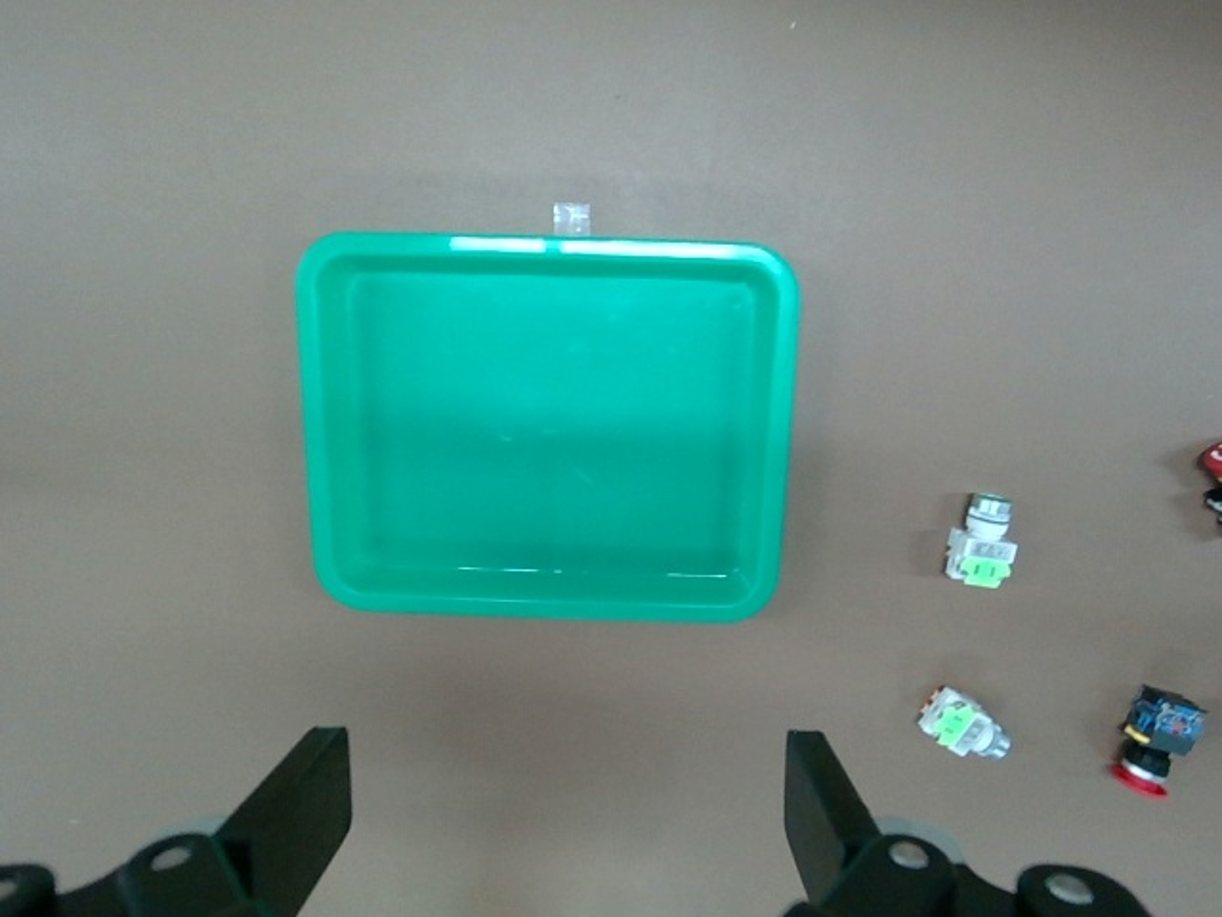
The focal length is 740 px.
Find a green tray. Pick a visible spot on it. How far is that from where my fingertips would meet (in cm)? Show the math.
Where the fingertips would meet: at (570, 746), depth: about 16.4 cm
Green tray: at (554, 432), depth: about 53.6 cm
Ahead = object depth - fingertip depth = 53.6 - 16.4 = 37.2 cm
Right of the fingertips: about -3.5 cm
Down from the fingertips: about -8.7 cm
Straight-line distance = sqrt(ahead^2 + right^2 + down^2) = sqrt(37.2^2 + (-3.5)^2 + (-8.7)^2) = 38.4 cm
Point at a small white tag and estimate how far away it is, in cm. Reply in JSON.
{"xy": [569, 214], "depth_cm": 50.2}
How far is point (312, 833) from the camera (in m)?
0.132
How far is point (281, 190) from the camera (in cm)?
50.0
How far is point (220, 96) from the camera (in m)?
0.487
